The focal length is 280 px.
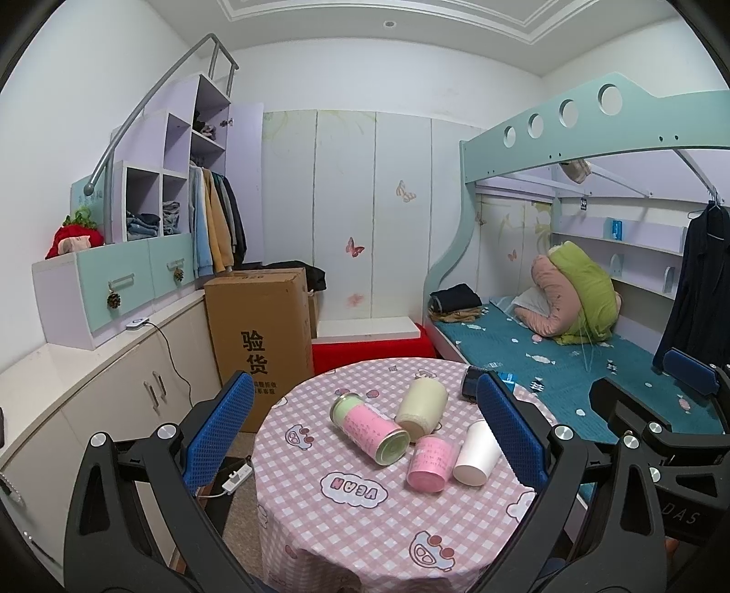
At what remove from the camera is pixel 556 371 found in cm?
105.4

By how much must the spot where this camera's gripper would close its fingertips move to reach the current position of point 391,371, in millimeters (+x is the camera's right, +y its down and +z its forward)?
(63, 156, 536)

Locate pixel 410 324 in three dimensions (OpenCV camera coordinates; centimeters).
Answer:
(29.9, 20.5, 182.9)

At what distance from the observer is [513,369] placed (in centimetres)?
113.2

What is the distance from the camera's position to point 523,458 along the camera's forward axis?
0.217ft

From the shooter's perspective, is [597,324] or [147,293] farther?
[597,324]

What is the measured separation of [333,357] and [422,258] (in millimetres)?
913

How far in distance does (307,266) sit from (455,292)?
98.4cm

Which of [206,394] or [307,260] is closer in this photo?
[206,394]

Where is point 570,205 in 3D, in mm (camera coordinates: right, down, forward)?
(1663, -711, 1750)

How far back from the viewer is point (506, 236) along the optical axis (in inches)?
76.51

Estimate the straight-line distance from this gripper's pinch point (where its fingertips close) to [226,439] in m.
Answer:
0.072

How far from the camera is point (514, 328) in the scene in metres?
1.608

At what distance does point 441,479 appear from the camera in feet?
0.978

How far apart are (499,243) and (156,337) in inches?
85.71

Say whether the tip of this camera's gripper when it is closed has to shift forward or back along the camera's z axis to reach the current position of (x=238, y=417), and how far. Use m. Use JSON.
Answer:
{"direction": "back", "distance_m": 0.036}

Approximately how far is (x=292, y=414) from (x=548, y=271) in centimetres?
167.9

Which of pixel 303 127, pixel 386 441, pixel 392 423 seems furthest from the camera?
pixel 303 127

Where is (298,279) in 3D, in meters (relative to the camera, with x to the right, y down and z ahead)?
(-0.302, -0.063, 1.236)

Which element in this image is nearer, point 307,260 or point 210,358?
point 210,358

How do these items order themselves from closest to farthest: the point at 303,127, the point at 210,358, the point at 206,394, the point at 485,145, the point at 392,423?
the point at 392,423
the point at 206,394
the point at 210,358
the point at 485,145
the point at 303,127

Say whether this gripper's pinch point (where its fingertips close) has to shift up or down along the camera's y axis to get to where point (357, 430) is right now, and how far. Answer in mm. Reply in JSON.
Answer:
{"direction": "down", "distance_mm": 177}

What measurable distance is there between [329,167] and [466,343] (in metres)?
1.380

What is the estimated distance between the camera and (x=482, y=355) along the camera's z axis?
129.9cm

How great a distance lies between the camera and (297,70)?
150.0 cm

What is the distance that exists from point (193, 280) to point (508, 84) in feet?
8.985

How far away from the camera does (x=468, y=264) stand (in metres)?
1.968
